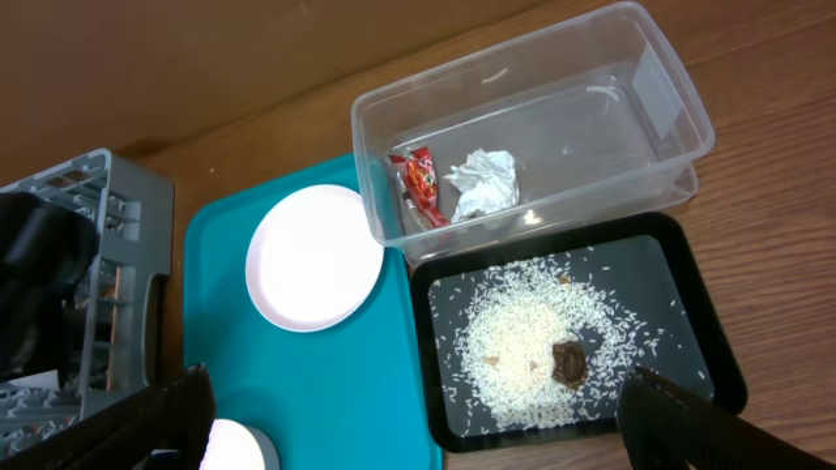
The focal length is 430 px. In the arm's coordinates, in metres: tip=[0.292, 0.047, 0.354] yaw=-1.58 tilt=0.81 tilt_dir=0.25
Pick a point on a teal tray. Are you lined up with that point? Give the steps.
Teal tray: pixel (323, 387)
Spot straight below the gripper: (510, 386)
Error right in the image ≈ -0.207 m
Error up in the image ≈ -0.002 m
Image right, in the arm's axes = (cos(yaw), sin(yaw)) = (cos(-1.58), sin(-1.58)) = (-0.009, -1.000)
Image up, in the arm's axes = (-sin(yaw), cos(yaw)) = (1.000, -0.009)
Move = error right * image right + error up * image up = -0.207 * (-0.009, -1.000) + (-0.002) * (1.000, -0.009) = (0.000, 0.207) m
Target = tip + move = (0.292, 0.047) + (0.000, 0.207) = (0.292, 0.254) m
Length of the move = sqrt(0.000^2 + 0.207^2) = 0.207 m
Lined up (within 0.02 m)? 0.207 >= 0.02, so no
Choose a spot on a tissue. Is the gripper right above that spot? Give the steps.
Tissue: pixel (483, 178)
Spot straight below the gripper: (510, 386)
Error right in the image ≈ -0.010 m
Error up in the image ≈ 0.211 m
Image right, in the arm's axes = (cos(yaw), sin(yaw)) = (cos(-1.58), sin(-1.58)) = (-0.009, -1.000)
Image up, in the arm's axes = (-sin(yaw), cos(yaw)) = (1.000, -0.009)
Move = error right * image right + error up * image up = -0.010 * (-0.009, -1.000) + 0.211 * (1.000, -0.009) = (0.211, 0.008) m
Target = tip + move = (0.292, 0.047) + (0.211, 0.008) = (0.503, 0.055) m
Length of the move = sqrt(0.211^2 + 0.008^2) = 0.211 m
Lined up (within 0.02 m)? 0.211 >= 0.02, so no
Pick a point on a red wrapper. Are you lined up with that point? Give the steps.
Red wrapper: pixel (416, 169)
Spot straight below the gripper: (510, 386)
Error right in the image ≈ -0.093 m
Error up in the image ≈ 0.248 m
Image right, in the arm's axes = (cos(yaw), sin(yaw)) = (cos(-1.58), sin(-1.58)) = (-0.009, -1.000)
Image up, in the arm's axes = (-sin(yaw), cos(yaw)) = (1.000, -0.009)
Move = error right * image right + error up * image up = -0.093 * (-0.009, -1.000) + 0.248 * (1.000, -0.009) = (0.249, 0.091) m
Target = tip + move = (0.292, 0.047) + (0.249, 0.091) = (0.541, 0.138) m
Length of the move = sqrt(0.249^2 + 0.091^2) = 0.265 m
Lined up (within 0.02 m)? 0.265 >= 0.02, so no
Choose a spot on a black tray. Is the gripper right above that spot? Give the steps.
Black tray: pixel (640, 243)
Spot straight below the gripper: (510, 386)
Error right in the image ≈ 0.141 m
Error up in the image ≈ 0.137 m
Image right, in the arm's axes = (cos(yaw), sin(yaw)) = (cos(-1.58), sin(-1.58)) = (-0.009, -1.000)
Image up, in the arm's axes = (-sin(yaw), cos(yaw)) = (1.000, -0.009)
Move = error right * image right + error up * image up = 0.141 * (-0.009, -1.000) + 0.137 * (1.000, -0.009) = (0.136, -0.142) m
Target = tip + move = (0.292, 0.047) + (0.136, -0.142) = (0.428, -0.095) m
Length of the move = sqrt(0.136^2 + (-0.142)^2) = 0.197 m
Lined up (within 0.02 m)? 0.197 >= 0.02, so no
